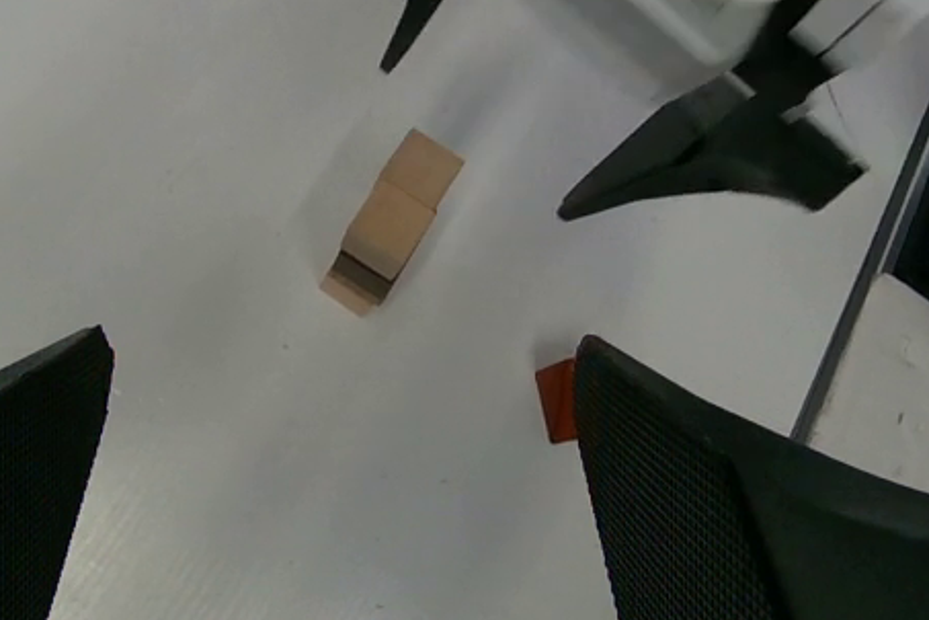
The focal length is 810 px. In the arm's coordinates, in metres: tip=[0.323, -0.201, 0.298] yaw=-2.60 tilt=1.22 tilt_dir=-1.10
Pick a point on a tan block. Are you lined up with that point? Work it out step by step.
Tan block: pixel (423, 167)
Spot straight below the gripper: (265, 466)
Offset right in the picture ≈ 0.062 m
Offset up in the picture ≈ 0.128 m
Picture right, in the arm's axes = (cos(yaw), sin(yaw)) = (cos(-2.60), sin(-2.60)) = (-0.857, -0.516)
Picture up, in the arm's axes = (-sin(yaw), cos(yaw)) = (0.516, -0.857)
Move = offset right · picture right + offset up · picture up = 0.062 · (-0.857, -0.516) + 0.128 · (0.516, -0.857) = (0.013, -0.142) m
Target = tip + move = (0.323, -0.201) + (0.013, -0.142) = (0.336, -0.343) m
Distance to move = √(0.013² + (-0.142)²) = 0.143 m
Lined up (within 0.02 m)? 0.143 ≥ 0.02, so no
